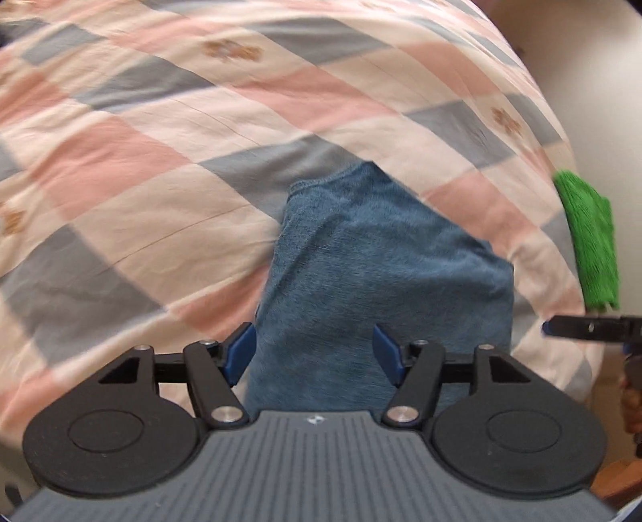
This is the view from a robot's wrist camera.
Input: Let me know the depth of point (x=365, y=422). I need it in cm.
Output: 6.2 cm.
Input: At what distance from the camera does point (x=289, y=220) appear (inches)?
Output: Roughly 9.9 in from the viewpoint.
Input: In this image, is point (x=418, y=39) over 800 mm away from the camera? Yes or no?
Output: No.
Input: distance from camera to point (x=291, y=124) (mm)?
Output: Estimated at 317 mm.
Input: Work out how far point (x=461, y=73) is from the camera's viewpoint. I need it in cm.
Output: Estimated at 42.0 cm.
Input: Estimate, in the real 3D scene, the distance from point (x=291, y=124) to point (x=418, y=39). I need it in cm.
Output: Approximately 32.9 cm.
